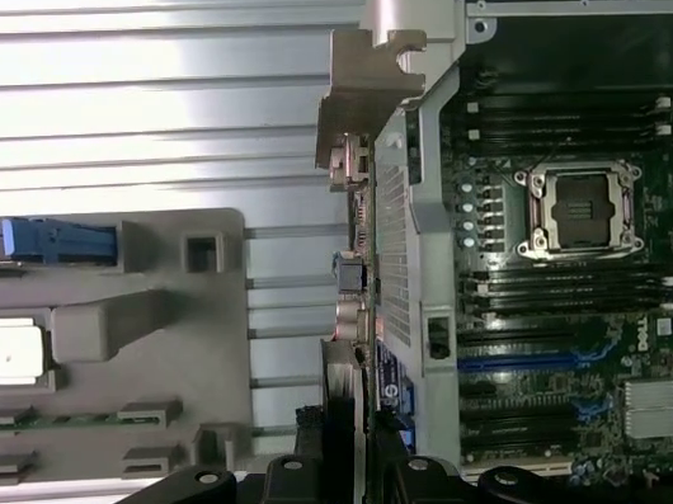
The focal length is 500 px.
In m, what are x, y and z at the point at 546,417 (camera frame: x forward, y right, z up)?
(0.389, 0.165, -0.130)

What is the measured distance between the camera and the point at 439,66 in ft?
0.78

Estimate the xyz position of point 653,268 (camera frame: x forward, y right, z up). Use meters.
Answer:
(0.396, 0.249, -0.013)

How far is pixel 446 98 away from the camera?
0.25 meters

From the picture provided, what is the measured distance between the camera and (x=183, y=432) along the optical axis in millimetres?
383

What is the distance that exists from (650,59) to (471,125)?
117 mm

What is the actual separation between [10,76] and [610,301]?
0.50 meters

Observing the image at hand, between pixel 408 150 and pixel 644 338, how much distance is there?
0.922 feet

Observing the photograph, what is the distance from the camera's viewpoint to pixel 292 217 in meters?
0.40

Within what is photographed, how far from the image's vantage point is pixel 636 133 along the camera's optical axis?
39.4 centimetres

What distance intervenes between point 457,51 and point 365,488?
0.20 meters

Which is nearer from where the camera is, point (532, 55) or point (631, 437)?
point (532, 55)

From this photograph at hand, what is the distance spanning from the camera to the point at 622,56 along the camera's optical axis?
0.32 m

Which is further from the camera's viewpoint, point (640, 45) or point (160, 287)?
point (160, 287)

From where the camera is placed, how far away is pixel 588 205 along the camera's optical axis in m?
0.39

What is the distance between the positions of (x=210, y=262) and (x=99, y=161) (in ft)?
0.40

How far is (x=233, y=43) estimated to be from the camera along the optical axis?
397mm

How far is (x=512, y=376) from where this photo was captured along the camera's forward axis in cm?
38.9

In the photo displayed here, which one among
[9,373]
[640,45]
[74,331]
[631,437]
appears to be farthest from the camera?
[631,437]

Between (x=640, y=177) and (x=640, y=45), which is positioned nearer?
(x=640, y=45)

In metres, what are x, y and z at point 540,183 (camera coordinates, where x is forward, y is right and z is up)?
(0.388, 0.156, 0.052)

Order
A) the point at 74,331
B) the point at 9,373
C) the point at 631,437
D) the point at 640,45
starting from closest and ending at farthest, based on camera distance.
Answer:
the point at 74,331, the point at 640,45, the point at 9,373, the point at 631,437

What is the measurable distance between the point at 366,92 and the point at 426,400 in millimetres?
159
